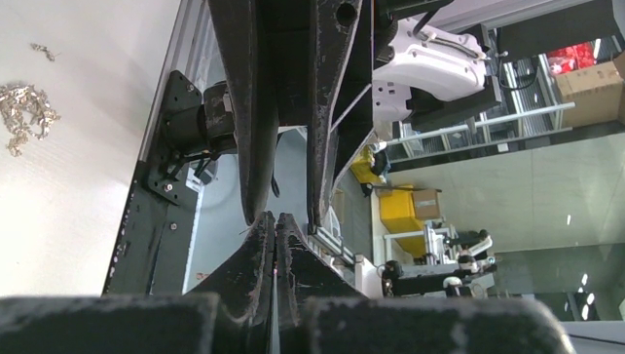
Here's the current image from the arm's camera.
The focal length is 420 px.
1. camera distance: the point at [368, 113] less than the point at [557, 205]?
yep
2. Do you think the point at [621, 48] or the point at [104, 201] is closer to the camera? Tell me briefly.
Looks like the point at [104, 201].
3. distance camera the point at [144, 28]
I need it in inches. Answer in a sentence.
I'd estimate 22.8 in.
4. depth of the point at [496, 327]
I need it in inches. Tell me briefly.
Close to 1.3 in.
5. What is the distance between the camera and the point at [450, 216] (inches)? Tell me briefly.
Roughly 191.2 in from the viewpoint.
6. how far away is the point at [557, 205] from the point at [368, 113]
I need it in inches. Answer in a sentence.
I get 199.5 in.
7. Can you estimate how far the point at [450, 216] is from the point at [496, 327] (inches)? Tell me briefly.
Just about 200.0 in.
